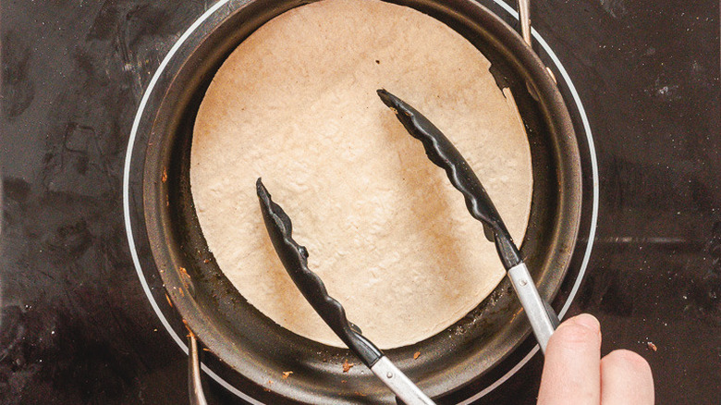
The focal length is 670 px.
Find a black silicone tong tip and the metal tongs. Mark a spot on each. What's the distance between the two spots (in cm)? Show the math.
Black silicone tong tip: at (311, 278), depth ≈ 31.3 cm
Metal tongs: at (480, 213), depth ≈ 31.2 cm
Offset across the image ≈ 8.5 cm
Depth offset = 31.3 − 31.2 = 0.1 cm
Distance = √(offset across the image² + depth offset²) = √(8.5² + 0.1²) = 8.5 cm
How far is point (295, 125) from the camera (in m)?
0.33
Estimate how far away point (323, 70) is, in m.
0.33
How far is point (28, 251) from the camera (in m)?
0.34
